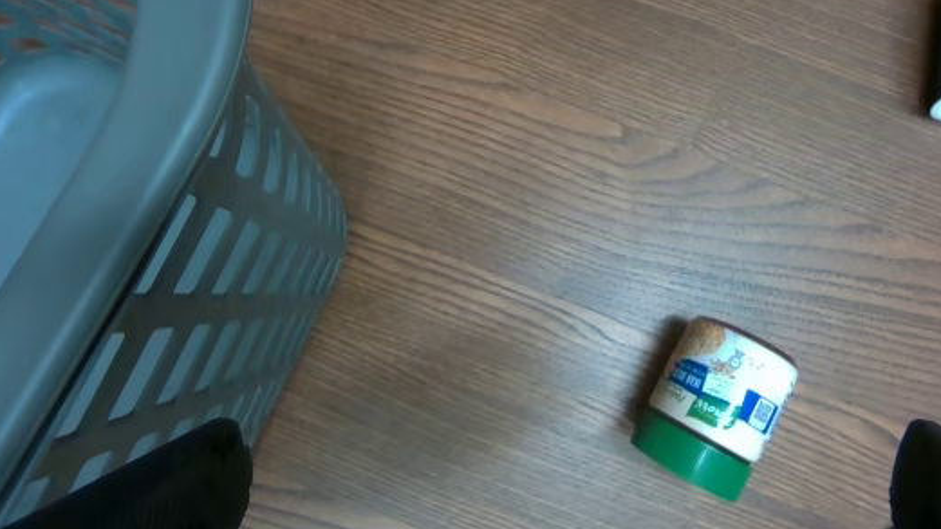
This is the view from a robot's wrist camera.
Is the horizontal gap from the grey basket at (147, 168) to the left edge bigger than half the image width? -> no
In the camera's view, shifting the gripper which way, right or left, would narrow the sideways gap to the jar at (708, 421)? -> right
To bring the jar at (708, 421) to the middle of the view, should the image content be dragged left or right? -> left
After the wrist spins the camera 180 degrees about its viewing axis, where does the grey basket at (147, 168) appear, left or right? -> right
